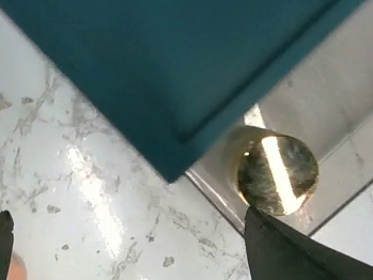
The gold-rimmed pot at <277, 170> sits 0.286 meters from the camera.
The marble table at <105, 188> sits 0.332 meters from the camera.
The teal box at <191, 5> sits 0.169 meters from the camera.
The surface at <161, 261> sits 0.342 meters from the camera.
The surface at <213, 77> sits 0.172 meters from the camera.
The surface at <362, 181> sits 0.350 meters from the camera.
